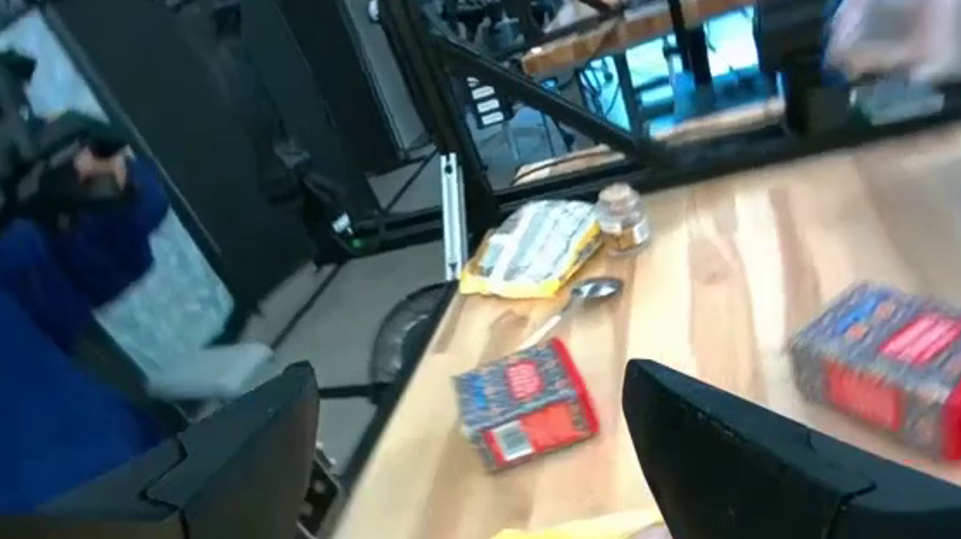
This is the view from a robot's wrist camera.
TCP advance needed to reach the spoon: 36.4 centimeters
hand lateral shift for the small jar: 16.8 centimeters to the right
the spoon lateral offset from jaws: 13.5 centimeters to the right
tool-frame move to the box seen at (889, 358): 21.5 centimeters to the right, 6.9 centimeters down and 15.0 centimeters forward
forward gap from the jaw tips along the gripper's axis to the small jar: 41.0 centimeters
